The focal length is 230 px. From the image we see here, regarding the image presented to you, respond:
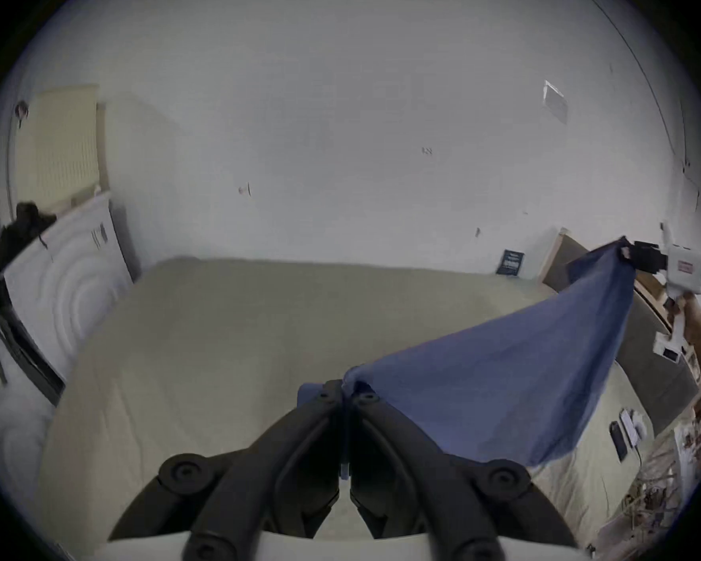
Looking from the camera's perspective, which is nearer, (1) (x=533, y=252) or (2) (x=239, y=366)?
(2) (x=239, y=366)

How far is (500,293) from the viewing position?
0.848 m

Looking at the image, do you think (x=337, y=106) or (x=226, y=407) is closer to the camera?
(x=226, y=407)

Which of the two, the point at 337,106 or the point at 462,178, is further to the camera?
the point at 462,178

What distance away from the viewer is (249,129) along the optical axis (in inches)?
23.36

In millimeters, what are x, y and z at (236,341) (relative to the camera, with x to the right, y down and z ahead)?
(-279, 149, 494)

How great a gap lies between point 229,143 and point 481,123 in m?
0.927

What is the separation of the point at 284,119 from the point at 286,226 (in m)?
0.389

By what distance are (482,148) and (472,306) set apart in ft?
2.051

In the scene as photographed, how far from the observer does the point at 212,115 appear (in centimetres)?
53.5

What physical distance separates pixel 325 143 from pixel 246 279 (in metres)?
0.533

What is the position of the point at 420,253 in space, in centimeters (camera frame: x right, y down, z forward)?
(30.2, -11.8, 93.6)

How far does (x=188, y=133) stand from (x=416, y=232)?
959 millimetres

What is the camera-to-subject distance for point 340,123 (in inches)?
24.68

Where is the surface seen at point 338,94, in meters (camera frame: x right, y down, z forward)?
(-0.037, -0.602, 0.567)

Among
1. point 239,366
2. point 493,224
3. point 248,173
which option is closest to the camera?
point 239,366

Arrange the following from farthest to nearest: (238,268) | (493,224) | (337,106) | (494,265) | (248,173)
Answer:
(494,265) → (493,224) → (238,268) → (248,173) → (337,106)

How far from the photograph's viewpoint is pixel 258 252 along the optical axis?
0.845m

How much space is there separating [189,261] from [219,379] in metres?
0.629

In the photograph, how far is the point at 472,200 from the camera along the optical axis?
823mm

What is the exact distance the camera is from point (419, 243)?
91.2 centimetres

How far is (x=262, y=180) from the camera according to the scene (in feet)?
2.299

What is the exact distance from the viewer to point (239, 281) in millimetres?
708
